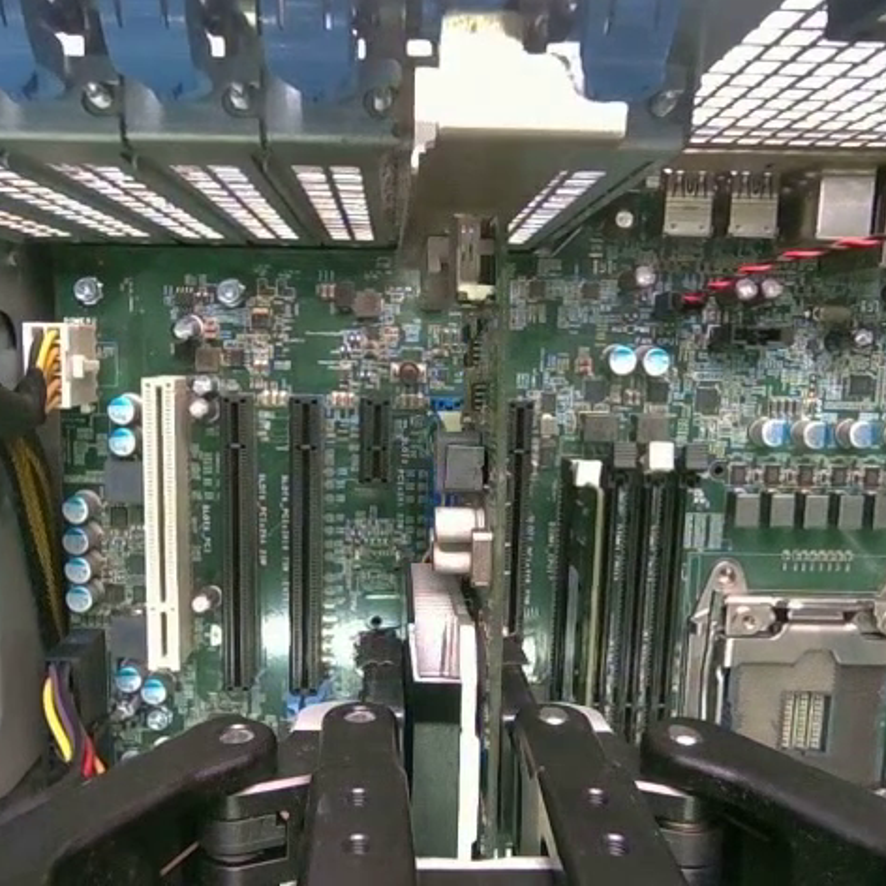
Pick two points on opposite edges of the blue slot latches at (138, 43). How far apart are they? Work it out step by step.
Actual size ≈ 1.1 cm
Edge pixels: (109, 51), (189, 30)
Size in pixels = √((189 − 109)² + (51 − 30)²) = 83 px
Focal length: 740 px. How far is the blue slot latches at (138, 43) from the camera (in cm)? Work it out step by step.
Distance = focal length × actual size / size in pixels = 740 × 1.1 / 83 = 9.8 cm
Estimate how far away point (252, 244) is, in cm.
21.1
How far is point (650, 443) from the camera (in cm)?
20.3
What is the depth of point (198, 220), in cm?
17.3
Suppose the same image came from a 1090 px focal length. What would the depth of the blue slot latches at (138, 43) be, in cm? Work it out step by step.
Distance = focal length × actual size / size in pixels = 1090 × 1.1 / 83 = 14.4 cm
